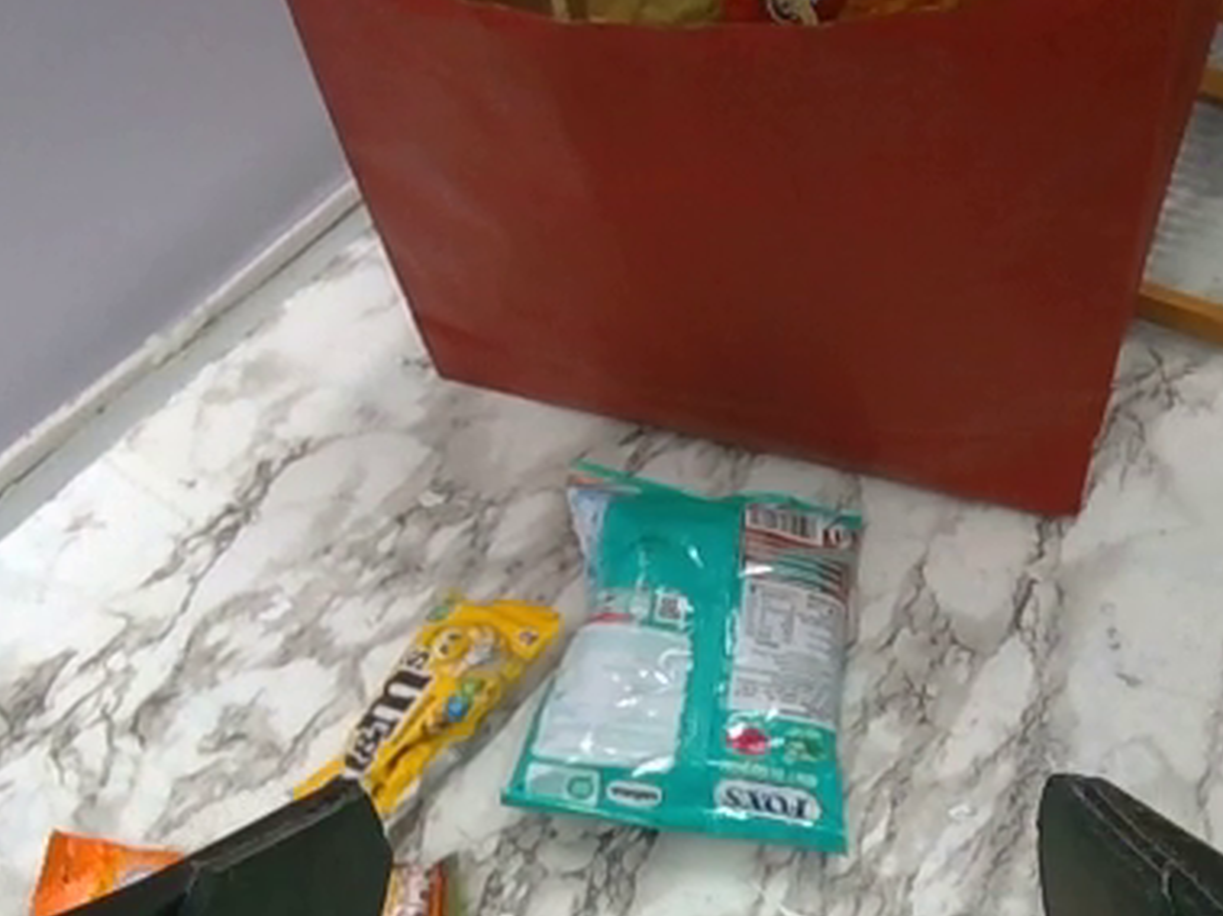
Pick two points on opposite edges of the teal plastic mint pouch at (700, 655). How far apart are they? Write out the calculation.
Physical size: about 14.5 cm
Edge pixels: (675, 831), (724, 499)
Size in pixels = sqrt((724 - 675)^2 + (831 - 499)^2) = 336 px
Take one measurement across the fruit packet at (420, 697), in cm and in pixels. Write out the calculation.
Physical size: about 4.4 cm
Edge pixels: (390, 675), (473, 737)
Size in pixels = sqrt((473 - 390)^2 + (737 - 675)^2) = 104 px
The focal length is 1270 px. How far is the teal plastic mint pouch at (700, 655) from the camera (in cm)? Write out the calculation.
Distance = focal length * physical size / size in pixels = 1270 * 14.5 / 336 = 54.8 cm
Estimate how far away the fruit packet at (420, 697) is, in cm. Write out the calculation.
Distance = focal length * physical size / size in pixels = 1270 * 4.4 / 104 = 53.7 cm
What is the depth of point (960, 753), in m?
0.54
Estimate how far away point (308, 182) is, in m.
0.67
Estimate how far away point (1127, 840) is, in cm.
11.9
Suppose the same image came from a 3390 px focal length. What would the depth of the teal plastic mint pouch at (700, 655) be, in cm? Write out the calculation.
Distance = focal length * physical size / size in pixels = 3390 * 14.5 / 336 = 146.3 cm
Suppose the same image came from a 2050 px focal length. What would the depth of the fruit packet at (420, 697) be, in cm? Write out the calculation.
Distance = focal length * physical size / size in pixels = 2050 * 4.4 / 104 = 86.7 cm
